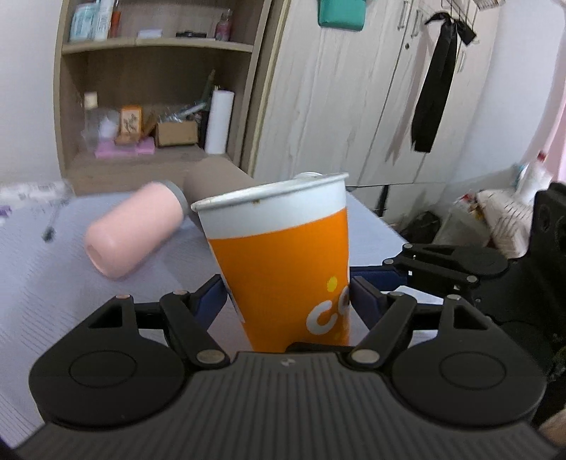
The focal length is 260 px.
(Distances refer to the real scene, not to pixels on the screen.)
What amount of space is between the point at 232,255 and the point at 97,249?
0.525 feet

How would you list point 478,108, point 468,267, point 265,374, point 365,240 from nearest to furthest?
point 265,374 < point 468,267 < point 365,240 < point 478,108

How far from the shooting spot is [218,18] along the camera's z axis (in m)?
0.64

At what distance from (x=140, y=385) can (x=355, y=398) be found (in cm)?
4.8

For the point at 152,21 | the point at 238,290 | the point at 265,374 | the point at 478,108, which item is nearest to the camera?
the point at 265,374

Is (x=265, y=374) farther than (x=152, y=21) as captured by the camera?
No

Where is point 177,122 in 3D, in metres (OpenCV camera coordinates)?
(-0.306, -0.272, 0.665)

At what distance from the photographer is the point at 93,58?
52.2 cm

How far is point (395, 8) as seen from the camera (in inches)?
20.42

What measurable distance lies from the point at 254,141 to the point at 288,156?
0.11 m

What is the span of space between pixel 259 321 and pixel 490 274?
0.14 m

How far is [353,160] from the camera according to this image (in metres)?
0.80

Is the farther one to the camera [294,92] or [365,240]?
[294,92]

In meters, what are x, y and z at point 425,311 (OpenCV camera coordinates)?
(0.051, 0.034, 0.084)

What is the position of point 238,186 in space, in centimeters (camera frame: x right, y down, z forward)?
(-4.9, -3.4, 27.0)

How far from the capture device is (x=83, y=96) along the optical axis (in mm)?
507

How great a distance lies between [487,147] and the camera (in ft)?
3.33

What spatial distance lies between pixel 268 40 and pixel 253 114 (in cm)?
19.0

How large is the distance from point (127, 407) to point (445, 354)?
0.08 meters

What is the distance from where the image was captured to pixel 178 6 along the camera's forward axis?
0.56 metres

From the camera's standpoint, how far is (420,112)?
0.69 metres

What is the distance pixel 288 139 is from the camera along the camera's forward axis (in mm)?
652

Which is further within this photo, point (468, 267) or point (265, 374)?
point (468, 267)
